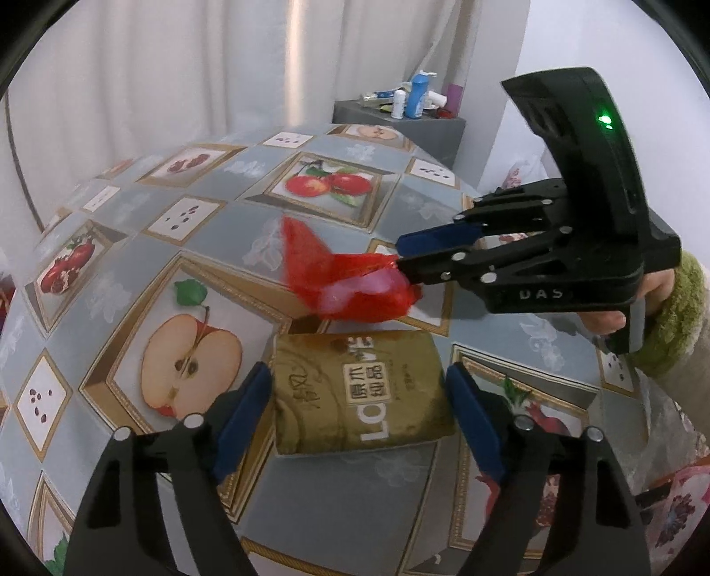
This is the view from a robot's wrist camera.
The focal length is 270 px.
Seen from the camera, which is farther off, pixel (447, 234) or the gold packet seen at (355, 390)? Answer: Pixel (447, 234)
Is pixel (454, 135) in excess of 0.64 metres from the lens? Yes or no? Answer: Yes
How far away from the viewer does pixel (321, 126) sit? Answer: 0.384 metres
